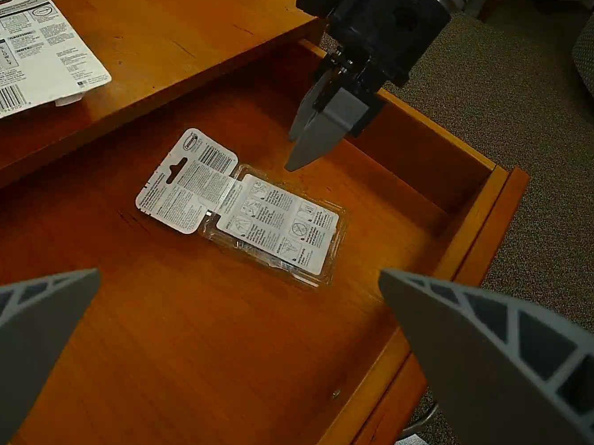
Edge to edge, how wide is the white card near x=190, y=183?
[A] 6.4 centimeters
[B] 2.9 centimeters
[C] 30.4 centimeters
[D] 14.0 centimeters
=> A
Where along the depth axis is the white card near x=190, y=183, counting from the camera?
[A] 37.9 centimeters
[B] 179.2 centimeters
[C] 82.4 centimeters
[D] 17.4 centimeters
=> A
